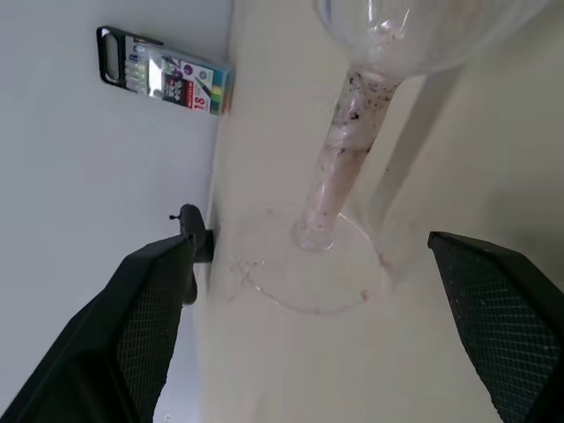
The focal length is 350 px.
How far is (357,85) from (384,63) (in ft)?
0.047

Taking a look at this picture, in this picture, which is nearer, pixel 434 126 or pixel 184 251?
pixel 184 251

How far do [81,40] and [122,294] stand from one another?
0.531 m

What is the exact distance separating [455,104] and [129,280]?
11.2 cm

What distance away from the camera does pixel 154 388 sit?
0.230 ft

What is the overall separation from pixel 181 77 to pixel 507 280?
474 millimetres

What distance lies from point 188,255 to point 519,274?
3.06 inches

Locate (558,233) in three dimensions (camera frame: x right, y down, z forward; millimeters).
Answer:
(72, 5, 88)

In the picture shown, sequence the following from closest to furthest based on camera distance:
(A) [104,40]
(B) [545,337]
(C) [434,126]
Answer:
(B) [545,337], (C) [434,126], (A) [104,40]

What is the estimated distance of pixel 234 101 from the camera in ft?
1.537

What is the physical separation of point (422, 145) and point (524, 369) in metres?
0.086

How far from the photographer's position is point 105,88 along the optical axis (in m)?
0.516

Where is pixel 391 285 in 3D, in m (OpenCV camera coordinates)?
(0.049, 0.032, 0.148)

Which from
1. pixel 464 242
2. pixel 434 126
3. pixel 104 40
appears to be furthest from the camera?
pixel 104 40

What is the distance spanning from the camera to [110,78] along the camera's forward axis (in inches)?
19.74

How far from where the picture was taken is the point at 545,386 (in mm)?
61

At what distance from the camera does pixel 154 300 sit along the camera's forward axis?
7.0 cm

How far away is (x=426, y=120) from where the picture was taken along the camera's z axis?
0.421 ft

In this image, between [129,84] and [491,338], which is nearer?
[491,338]

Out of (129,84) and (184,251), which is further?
(129,84)

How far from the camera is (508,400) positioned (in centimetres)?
6.7

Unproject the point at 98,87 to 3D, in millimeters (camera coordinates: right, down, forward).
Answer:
(-266, -185, 513)

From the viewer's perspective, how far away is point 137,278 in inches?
2.66
